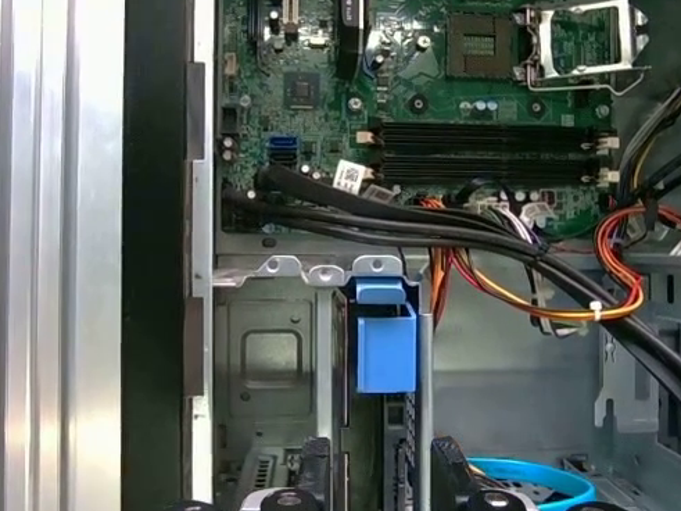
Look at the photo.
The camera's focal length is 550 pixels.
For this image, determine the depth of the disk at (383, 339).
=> approximately 19.2 cm
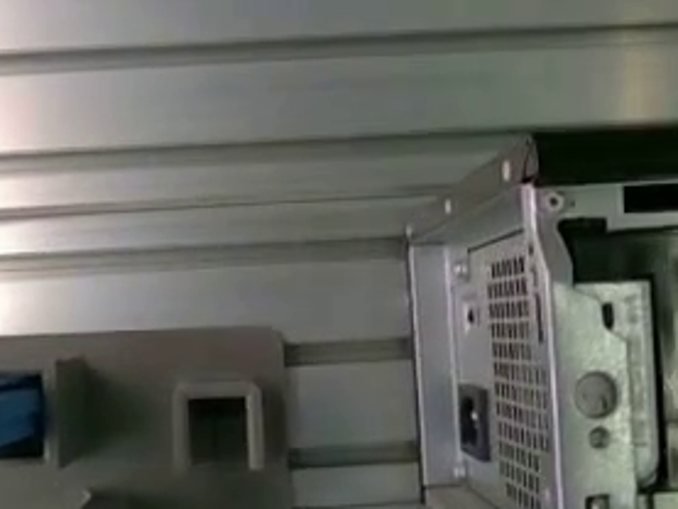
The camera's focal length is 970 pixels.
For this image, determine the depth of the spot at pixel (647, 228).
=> approximately 21.5 cm
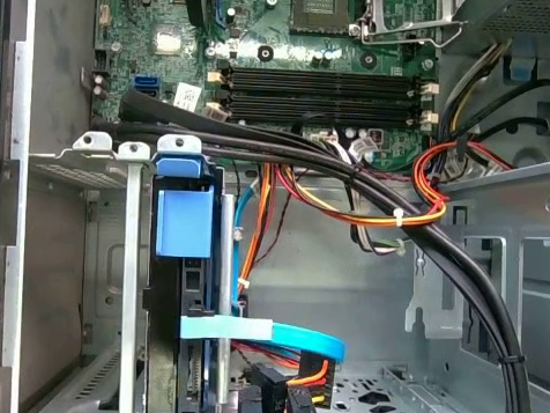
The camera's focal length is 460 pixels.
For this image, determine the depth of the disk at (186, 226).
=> approximately 17.9 cm
